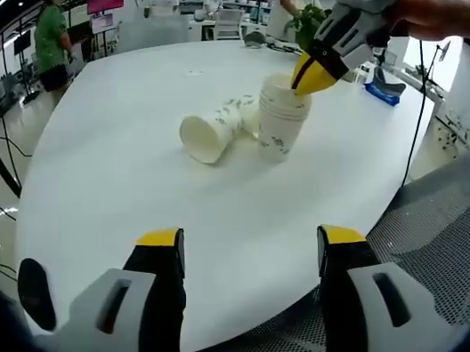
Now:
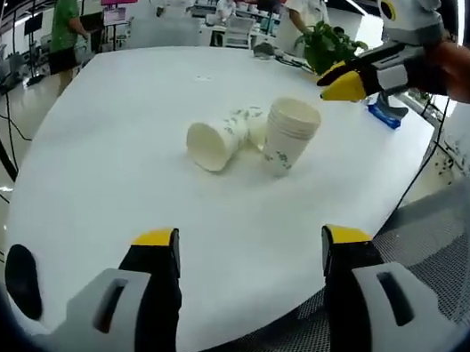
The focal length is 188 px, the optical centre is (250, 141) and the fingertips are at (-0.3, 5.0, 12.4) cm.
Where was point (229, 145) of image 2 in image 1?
[222, 136]
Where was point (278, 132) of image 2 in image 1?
[270, 117]
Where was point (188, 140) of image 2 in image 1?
[181, 135]
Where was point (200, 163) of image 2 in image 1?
[196, 156]
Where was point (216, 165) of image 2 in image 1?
[211, 157]
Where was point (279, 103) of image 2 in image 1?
[267, 87]
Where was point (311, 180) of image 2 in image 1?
[310, 163]
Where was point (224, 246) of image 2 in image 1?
[225, 239]
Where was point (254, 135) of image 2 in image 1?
[248, 123]
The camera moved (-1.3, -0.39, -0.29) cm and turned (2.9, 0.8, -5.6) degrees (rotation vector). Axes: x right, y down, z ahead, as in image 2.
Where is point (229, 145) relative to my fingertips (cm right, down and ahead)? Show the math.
Match in image 1: (222, 136)
Lens distortion: small
Corrected for the turn = (222, 136) rotated by (-2.9, -0.8, 5.6) degrees = (219, 143)
Disparity in x = 219 − 229 = -10 px
Pixels from centre = 219 − 250 = -31 px
Depth = (focal length × move right − pixels from centre × move ahead) / disparity = (188 × (-1.3) − (-31) × (-0.29)) / (-10) = (-244.4 − 8.99) / (-10) = -253.39 / (-10) = 25.3 cm
Right of the camera = (x − centre x) × depth / focal length = (229 − 250) × 25.3 / 188 = -2.8 cm
Down from the camera = (y − centre y) × depth / focal length = (145 − 141) × 25.3 / 188 = 0.5 cm
Offset = (right, down, depth) − fingertips = (-2.8, 0.5, 25.3) − (-0.3, 5.0, 12.4) = (-2.5, -4.5, 12.9) cm
Would the fingertips close on that exact spot? no
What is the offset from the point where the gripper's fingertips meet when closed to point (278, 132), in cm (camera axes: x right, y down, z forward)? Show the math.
Match in image 1: (270, 117)
Lens distortion: small
Corrected for the turn = (270, 117) rotated by (-2.9, -0.8, 5.6) degrees = (269, 129)
Disparity in x = 269 − 278 = -9 px, too small to triangulate
Depth ≈ 25.5 cm
Right of the camera = (x − centre x) × depth / focal length = (278 − 250) × 25.5 / 188 = 3.8 cm
Down from the camera = (y − centre y) × depth / focal length = (132 − 141) × 25.5 / 188 = -1.2 cm
Offset = (right, down, depth) − fingertips = (3.8, -1.2, 25.5) − (-0.3, 5.0, 12.4) = (4.1, -6.2, 13.1) cm
Would the fingertips close on that exact spot? no
